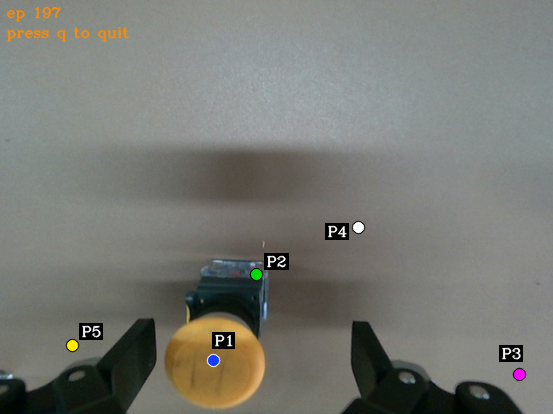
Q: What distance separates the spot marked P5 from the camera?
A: I'd estimate 20.5cm.
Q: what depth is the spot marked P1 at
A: Depth: 12.2cm.
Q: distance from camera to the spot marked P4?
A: 19.5cm.
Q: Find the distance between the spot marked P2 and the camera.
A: It's about 18.2cm away.
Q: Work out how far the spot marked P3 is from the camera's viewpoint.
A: About 21.5cm.
